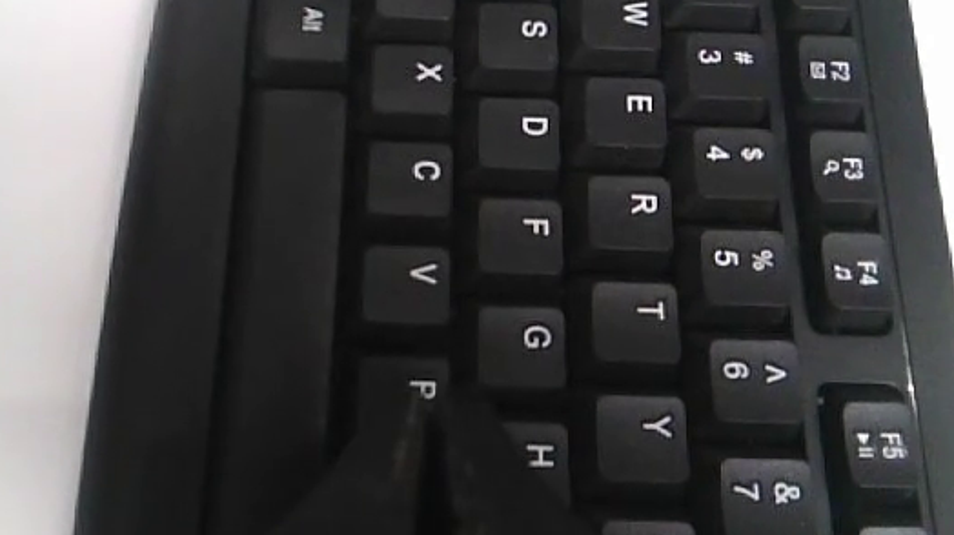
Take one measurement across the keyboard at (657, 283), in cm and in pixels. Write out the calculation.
True span ≈ 14.6 cm
Edge pixels: (110, 283), (953, 283)
Span in the image = 953 - 110 = 843 px
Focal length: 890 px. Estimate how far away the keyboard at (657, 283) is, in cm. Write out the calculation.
Distance = focal length · true span / span in the image = 890 · 14.6 / 843 = 15.4 cm
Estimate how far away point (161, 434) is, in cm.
14.3
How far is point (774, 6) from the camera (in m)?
0.17
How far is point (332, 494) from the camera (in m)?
0.09
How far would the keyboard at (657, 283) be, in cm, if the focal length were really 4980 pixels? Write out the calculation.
Distance = focal length · true span / span in the image = 4980 · 14.6 / 843 = 86.2 cm
